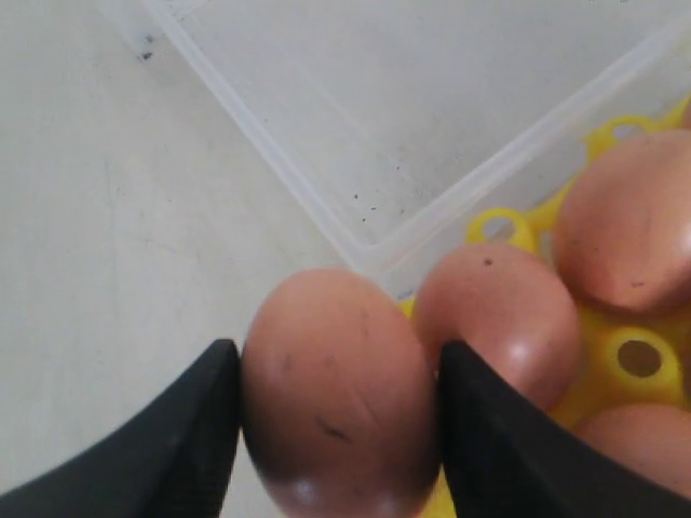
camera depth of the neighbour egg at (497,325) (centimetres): 11.8
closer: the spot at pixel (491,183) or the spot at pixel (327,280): spot at pixel (327,280)
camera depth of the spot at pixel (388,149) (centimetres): 23.4
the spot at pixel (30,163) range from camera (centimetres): 29.2
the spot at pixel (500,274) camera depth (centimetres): 12.4
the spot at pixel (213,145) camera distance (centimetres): 26.3
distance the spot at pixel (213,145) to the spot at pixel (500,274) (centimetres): 18.1
